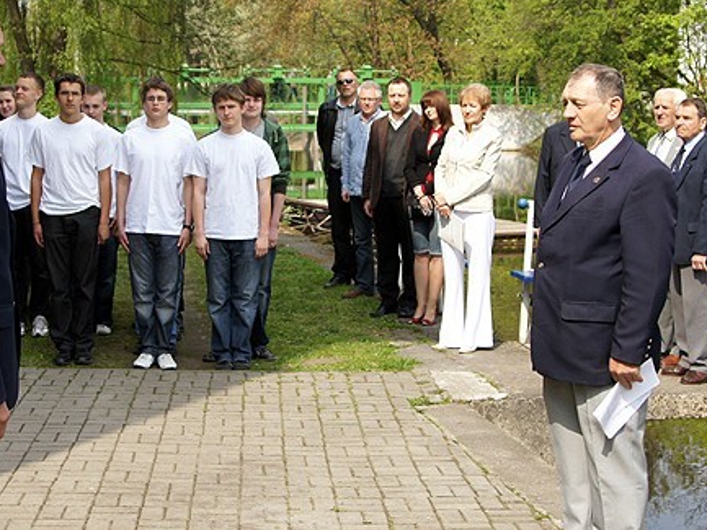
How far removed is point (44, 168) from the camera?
11.0m

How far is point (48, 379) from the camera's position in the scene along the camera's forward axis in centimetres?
1046

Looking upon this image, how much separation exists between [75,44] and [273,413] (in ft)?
66.9

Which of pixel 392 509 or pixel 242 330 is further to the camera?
pixel 242 330

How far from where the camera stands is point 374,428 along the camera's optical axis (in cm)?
919

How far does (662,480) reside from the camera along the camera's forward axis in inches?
360

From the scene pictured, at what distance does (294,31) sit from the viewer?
4964cm

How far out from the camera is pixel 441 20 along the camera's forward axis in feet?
168

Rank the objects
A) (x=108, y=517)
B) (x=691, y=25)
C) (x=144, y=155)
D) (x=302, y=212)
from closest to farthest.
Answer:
(x=108, y=517) → (x=144, y=155) → (x=302, y=212) → (x=691, y=25)

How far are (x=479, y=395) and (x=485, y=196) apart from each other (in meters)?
2.31

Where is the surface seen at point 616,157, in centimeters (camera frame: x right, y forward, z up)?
(108, 599, 44)

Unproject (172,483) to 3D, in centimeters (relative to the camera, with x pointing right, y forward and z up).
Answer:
(-97, 777, -118)

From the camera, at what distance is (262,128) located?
13.1m

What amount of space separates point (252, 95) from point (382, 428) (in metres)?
4.20

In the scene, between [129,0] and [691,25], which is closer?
[129,0]

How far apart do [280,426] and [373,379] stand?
5.55 ft

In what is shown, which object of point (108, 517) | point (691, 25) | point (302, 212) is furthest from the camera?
point (691, 25)

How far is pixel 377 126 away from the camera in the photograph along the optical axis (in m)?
13.8

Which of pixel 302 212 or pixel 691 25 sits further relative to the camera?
pixel 691 25

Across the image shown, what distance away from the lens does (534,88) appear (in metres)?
52.4

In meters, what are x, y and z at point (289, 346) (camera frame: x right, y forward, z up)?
(-0.54, 12.22, -0.69)

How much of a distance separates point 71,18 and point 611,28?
23.5 meters

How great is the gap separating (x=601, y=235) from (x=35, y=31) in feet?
84.8
